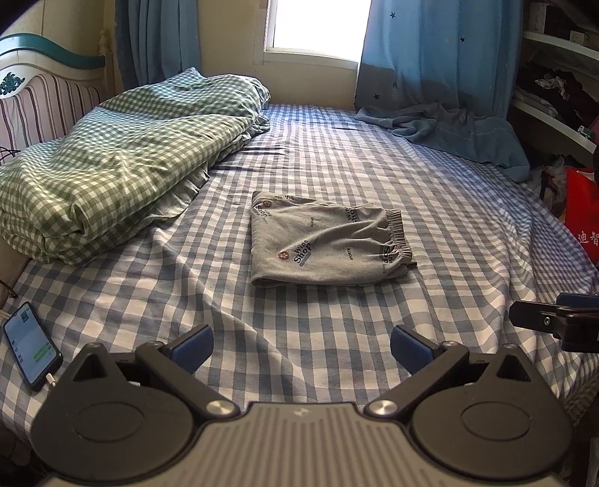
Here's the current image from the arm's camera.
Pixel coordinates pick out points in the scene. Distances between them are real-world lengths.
Distance of the spot at pixel (214, 47) relative to the spot at pixel (456, 216)?
Around 1.332 m.
Kindly provide the distance between the spot at pixel (473, 76) and the spot at pixel (454, 300).
Around 1.487 m.
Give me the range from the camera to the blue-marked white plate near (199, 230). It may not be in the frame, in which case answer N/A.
N/A
Do you have the blue curtain in sight? Yes or no?
Yes.
Where in the image can you see the blue checked bed sheet? It may not be in the frame, in which case answer N/A.
(336, 168)
